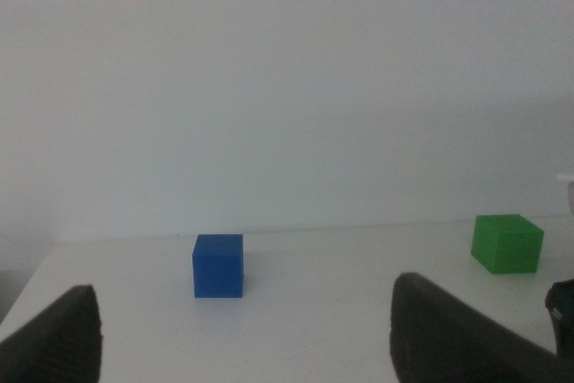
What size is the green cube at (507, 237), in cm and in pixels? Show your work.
Real size ~ 7.0 cm
Opposite edges: (507, 214), (507, 273)
Size in the image = 273 - 214 = 59 px
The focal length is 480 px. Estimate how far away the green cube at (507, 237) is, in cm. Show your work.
Depth = focal length * real size / size in the image = 480 * 7.0 / 59 = 56.9 cm
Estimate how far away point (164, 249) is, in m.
0.64
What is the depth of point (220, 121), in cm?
61.9
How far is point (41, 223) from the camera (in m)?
0.66
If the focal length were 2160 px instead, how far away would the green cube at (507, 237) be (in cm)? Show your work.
Depth = focal length * real size / size in the image = 2160 * 7.0 / 59 = 256.3 cm
